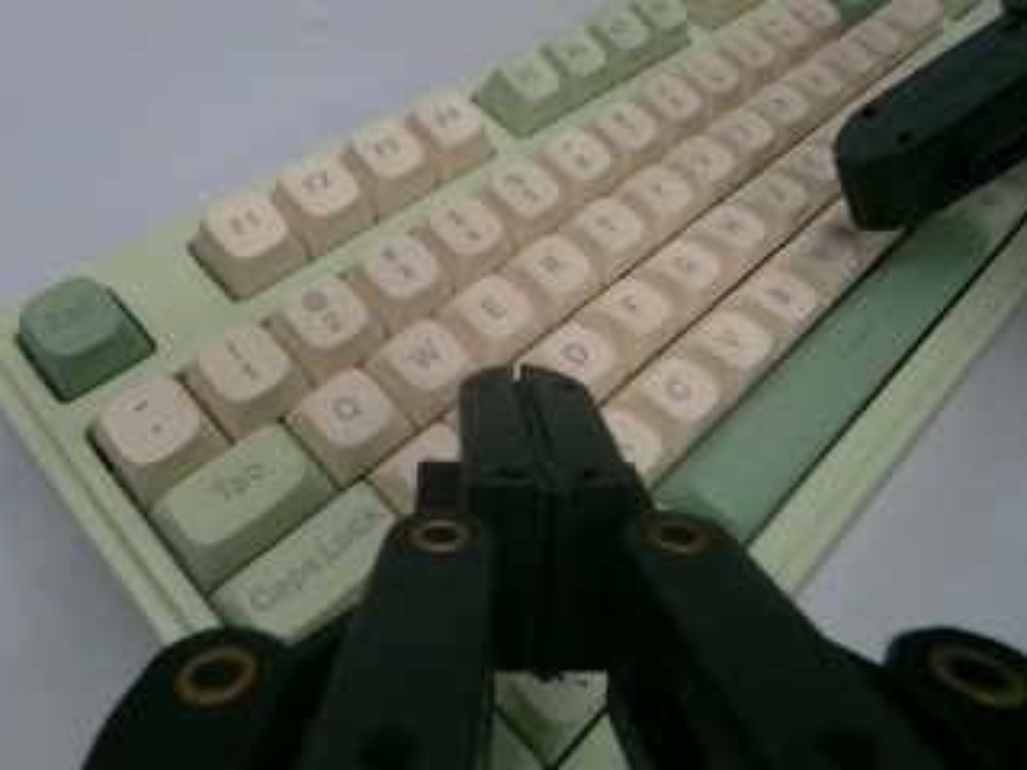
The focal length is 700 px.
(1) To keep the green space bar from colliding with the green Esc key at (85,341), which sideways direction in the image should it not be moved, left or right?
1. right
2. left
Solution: 2.
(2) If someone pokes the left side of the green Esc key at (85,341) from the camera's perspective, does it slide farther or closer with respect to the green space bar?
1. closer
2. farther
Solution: 1.
